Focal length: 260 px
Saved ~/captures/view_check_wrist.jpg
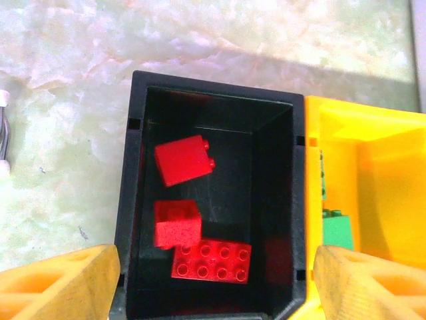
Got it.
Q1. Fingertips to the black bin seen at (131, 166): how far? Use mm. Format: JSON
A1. {"estimate_mm": 81}

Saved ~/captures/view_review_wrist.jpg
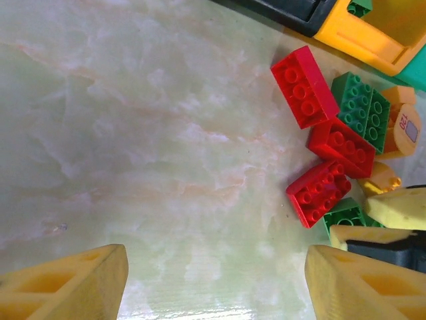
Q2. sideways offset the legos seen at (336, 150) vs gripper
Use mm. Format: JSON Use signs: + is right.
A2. {"right_mm": 108}

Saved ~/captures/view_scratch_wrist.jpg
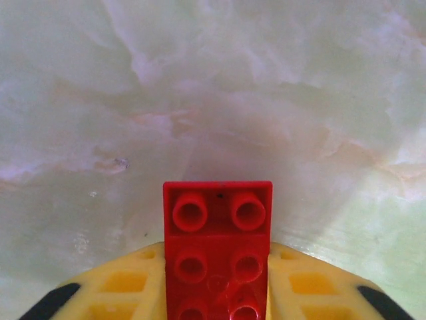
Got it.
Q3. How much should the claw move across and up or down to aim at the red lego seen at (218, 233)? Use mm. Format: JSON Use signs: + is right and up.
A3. {"right_mm": 1, "up_mm": 16}

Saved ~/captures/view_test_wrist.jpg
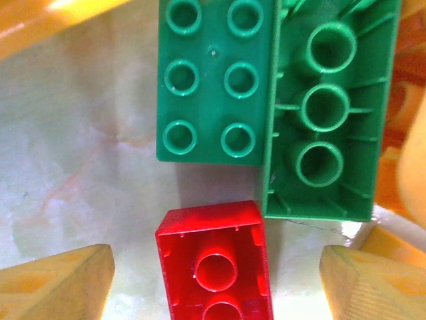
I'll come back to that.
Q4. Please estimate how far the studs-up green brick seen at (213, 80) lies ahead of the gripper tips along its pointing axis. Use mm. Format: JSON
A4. {"estimate_mm": 5}

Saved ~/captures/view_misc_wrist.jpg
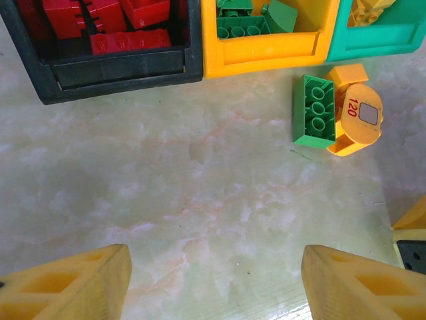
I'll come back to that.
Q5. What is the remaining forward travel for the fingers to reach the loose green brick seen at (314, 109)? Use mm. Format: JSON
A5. {"estimate_mm": 172}

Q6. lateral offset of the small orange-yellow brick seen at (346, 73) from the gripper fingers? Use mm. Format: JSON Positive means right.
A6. {"right_mm": 122}

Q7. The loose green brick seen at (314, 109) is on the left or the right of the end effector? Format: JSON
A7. {"estimate": "right"}

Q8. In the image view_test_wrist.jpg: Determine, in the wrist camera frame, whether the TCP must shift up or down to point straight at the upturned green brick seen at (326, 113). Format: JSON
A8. {"estimate": "up"}

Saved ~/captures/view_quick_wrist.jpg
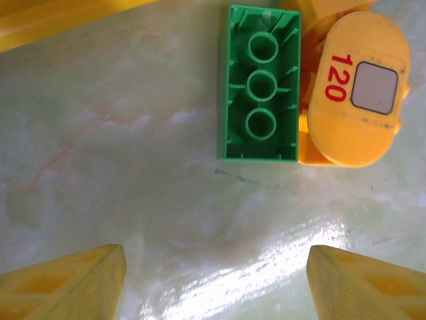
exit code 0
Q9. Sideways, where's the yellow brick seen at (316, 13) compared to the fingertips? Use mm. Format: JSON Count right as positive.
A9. {"right_mm": 39}

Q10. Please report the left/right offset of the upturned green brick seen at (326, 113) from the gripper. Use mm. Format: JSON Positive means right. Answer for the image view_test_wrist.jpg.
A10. {"right_mm": 32}

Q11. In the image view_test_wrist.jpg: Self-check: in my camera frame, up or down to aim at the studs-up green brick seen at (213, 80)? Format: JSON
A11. {"estimate": "up"}

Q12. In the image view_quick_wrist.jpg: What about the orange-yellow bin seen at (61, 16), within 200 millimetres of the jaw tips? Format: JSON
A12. {"estimate": true}

